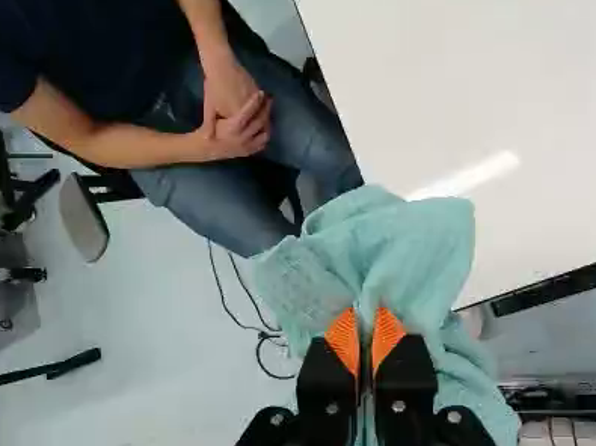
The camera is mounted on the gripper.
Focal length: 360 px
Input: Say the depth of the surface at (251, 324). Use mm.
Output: 1585 mm
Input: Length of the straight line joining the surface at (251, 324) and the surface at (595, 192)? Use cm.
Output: 144.1 cm
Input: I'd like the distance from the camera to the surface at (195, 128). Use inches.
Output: 33.7 in
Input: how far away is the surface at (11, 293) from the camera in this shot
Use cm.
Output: 280.3 cm
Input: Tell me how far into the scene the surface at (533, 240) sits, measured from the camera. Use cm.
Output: 34.5 cm
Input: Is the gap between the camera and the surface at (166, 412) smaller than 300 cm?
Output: yep
